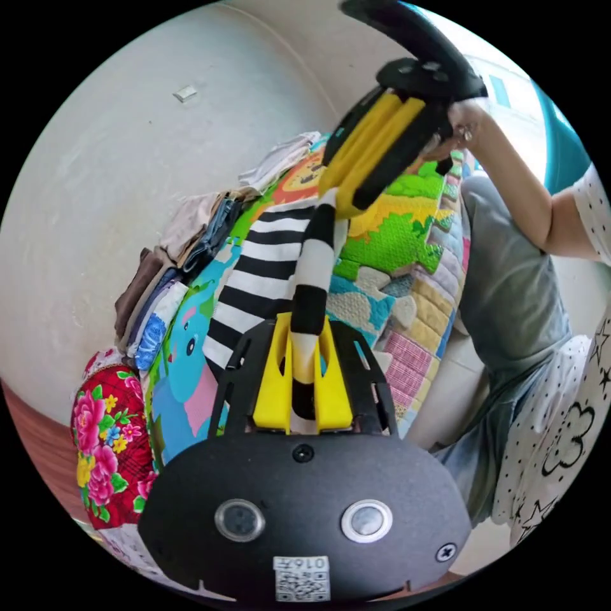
The surface at (347, 341) and the surface at (175, 256): distance?
28.9 inches

which is deeper the surface at (175, 256) or the surface at (269, 337)
The surface at (175, 256)

Now find how far the surface at (267, 175) is from the surface at (403, 350).
30.6 inches

Can you estimate how far the surface at (366, 273) is from the surface at (269, 337)?
7.1 inches

